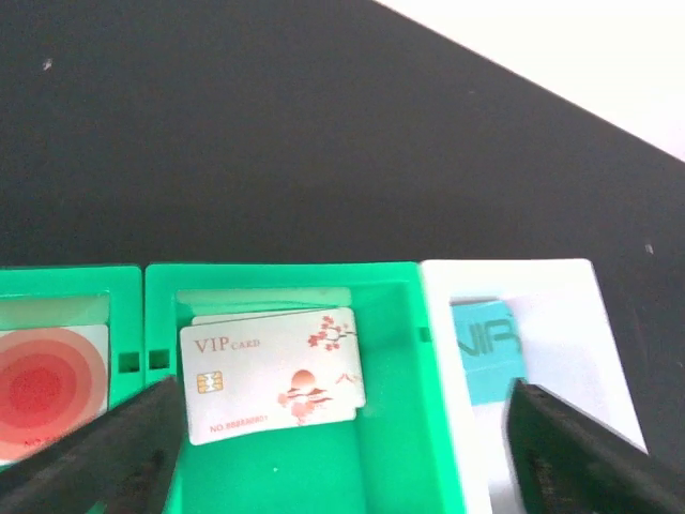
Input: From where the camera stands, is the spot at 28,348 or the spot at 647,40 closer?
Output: spot at 28,348
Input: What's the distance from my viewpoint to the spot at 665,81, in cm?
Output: 42.1
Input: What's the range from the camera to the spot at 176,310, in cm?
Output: 15.3
